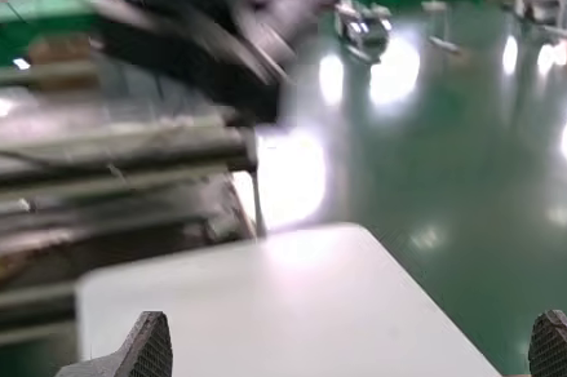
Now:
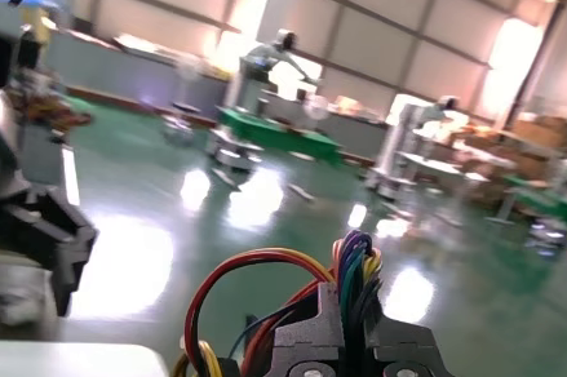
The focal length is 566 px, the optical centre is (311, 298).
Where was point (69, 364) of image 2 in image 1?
[288, 253]
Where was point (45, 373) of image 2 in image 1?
[271, 266]
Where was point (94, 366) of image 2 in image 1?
[312, 250]
